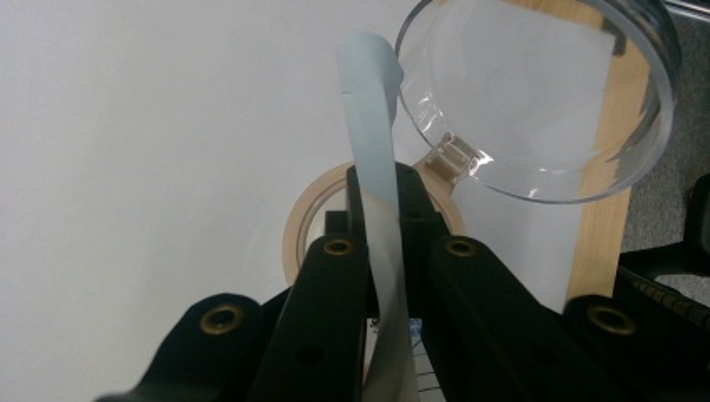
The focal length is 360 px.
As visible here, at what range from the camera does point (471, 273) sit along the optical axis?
71mm

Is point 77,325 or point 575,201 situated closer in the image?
point 575,201

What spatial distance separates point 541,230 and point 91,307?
306 millimetres

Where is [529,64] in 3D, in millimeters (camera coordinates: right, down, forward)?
(133, -104, 274)

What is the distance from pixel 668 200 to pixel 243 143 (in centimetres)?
116.8

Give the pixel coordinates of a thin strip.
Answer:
(375,168)

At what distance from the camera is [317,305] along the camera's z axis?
6.3cm

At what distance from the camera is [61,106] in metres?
0.253

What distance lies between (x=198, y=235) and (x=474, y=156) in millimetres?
186

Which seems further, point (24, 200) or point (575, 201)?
point (24, 200)

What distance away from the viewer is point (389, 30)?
0.272 m

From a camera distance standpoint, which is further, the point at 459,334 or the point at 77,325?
the point at 77,325

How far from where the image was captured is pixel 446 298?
0.068m

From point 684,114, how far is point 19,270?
140.4 centimetres

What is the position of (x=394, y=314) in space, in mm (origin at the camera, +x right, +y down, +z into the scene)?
(9, 26, 83)

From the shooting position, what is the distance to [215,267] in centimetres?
24.0

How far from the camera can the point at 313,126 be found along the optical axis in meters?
0.258

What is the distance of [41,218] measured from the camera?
0.789ft
